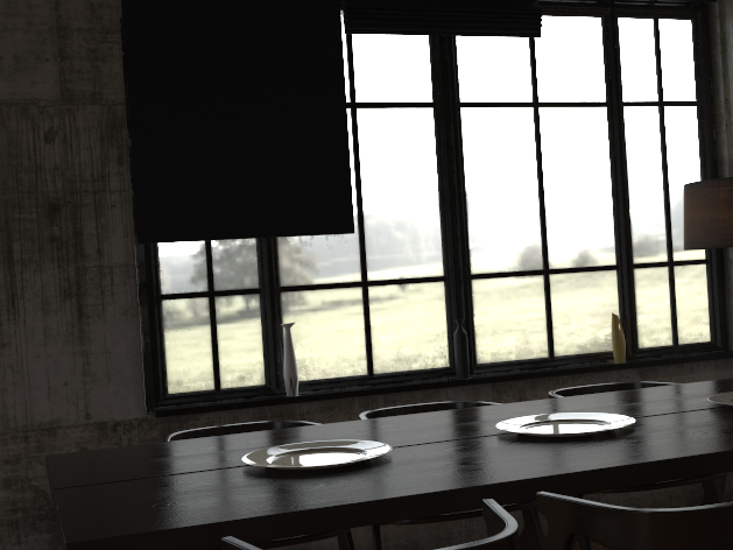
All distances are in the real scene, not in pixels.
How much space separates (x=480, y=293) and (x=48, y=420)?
2.58 meters

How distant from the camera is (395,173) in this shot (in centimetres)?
607

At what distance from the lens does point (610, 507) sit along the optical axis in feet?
8.80

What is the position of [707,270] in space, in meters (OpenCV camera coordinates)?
(2.25, -0.03, 6.77)

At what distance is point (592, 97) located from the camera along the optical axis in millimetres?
6518

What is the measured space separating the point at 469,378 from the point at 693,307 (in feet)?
5.66

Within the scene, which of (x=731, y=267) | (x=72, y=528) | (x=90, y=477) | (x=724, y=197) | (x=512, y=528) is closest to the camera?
(x=512, y=528)

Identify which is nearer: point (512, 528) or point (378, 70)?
point (512, 528)

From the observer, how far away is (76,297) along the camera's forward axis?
5.37 m

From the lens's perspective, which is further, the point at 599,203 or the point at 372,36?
the point at 599,203

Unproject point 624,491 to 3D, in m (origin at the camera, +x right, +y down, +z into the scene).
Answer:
(1.17, 0.98, 4.68)

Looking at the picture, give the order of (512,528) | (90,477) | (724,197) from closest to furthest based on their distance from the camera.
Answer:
1. (512,528)
2. (90,477)
3. (724,197)

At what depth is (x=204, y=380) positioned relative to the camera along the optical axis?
5.68 metres

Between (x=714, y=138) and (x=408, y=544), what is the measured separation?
3.32m

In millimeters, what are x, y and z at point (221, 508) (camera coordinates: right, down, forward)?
(-409, 661, 2919)

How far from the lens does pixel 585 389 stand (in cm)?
540

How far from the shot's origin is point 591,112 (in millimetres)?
6515

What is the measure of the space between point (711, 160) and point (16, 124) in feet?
14.1

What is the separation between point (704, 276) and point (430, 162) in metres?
2.06

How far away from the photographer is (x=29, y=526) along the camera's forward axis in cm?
527

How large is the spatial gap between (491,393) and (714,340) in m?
1.69

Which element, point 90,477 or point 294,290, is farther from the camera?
point 294,290

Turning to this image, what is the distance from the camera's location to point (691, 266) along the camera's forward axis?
6731 millimetres
